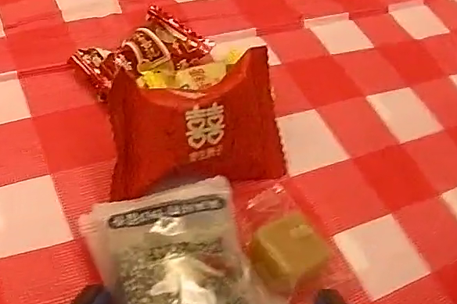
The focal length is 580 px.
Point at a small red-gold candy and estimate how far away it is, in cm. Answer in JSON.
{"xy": [219, 131], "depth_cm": 19.4}
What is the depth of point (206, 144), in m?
0.193
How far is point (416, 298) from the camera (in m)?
0.190
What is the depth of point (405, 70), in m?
0.273
